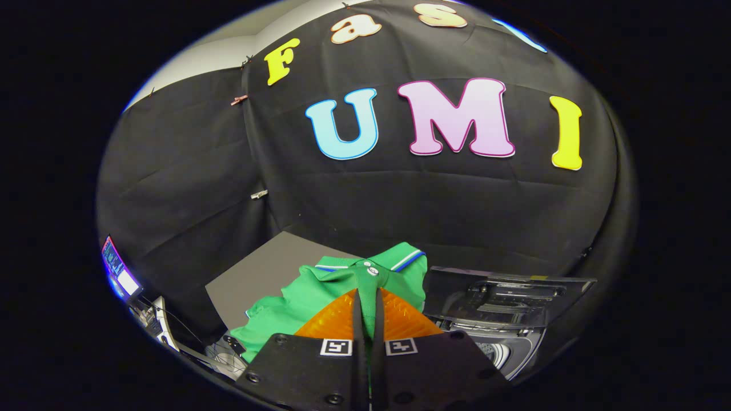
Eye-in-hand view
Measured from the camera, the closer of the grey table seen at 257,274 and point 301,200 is the grey table seen at 257,274.
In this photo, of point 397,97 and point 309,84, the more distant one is point 309,84.
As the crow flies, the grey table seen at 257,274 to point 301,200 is 747 millimeters.
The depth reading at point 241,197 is 935 millimeters.
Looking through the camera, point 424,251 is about 844 millimeters away.
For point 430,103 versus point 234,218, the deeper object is point 234,218.
